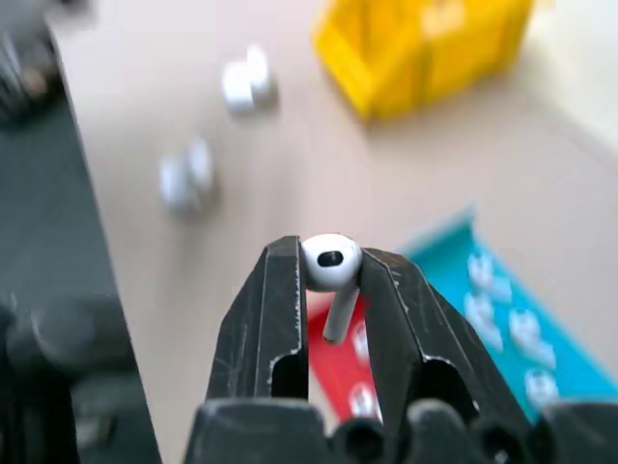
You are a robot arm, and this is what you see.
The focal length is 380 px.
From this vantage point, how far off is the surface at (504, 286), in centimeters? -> roughly 22.4 centimeters
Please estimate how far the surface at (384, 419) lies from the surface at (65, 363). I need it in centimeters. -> roughly 41.6 centimeters
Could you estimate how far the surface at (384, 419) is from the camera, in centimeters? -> roughly 7.2 centimeters
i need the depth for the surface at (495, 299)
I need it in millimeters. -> roughly 222 millimeters
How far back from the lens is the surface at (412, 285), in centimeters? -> roughly 7.3 centimeters
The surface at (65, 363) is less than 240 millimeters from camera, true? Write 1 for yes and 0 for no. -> 0
